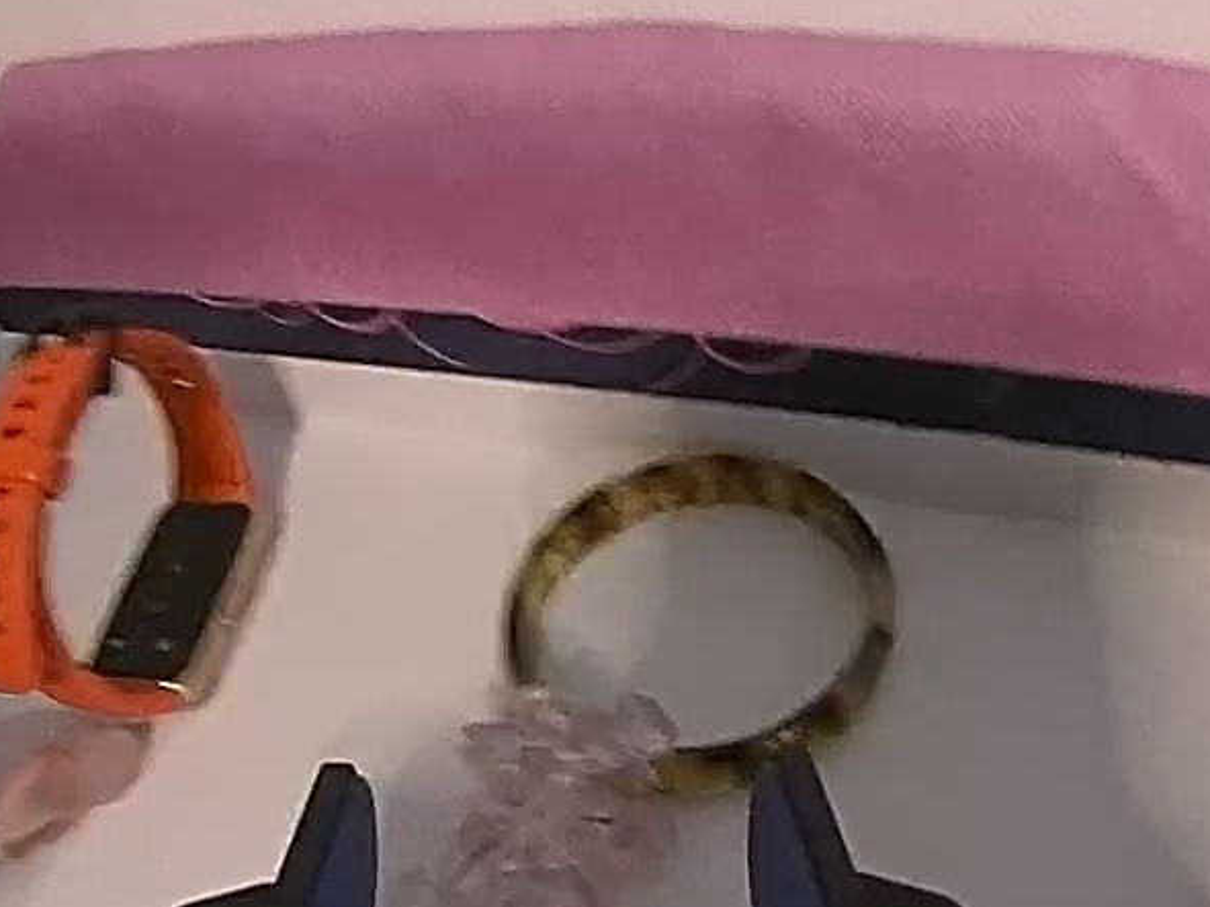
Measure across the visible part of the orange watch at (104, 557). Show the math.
Real size ≈ 6.3 cm
Edge pixels: (94, 713), (119, 327)
Apparent size = √((119 - 94)² + (713 - 327)²) = 387 px
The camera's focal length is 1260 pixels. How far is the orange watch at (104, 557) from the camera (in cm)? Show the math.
Depth = focal length × real size / apparent size = 1260 × 6.3 / 387 = 20.5 cm
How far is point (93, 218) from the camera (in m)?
0.35
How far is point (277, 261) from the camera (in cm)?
32.6
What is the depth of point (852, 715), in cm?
17.6
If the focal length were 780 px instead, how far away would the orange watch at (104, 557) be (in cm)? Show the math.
Depth = focal length × real size / apparent size = 780 × 6.3 / 387 = 12.7 cm
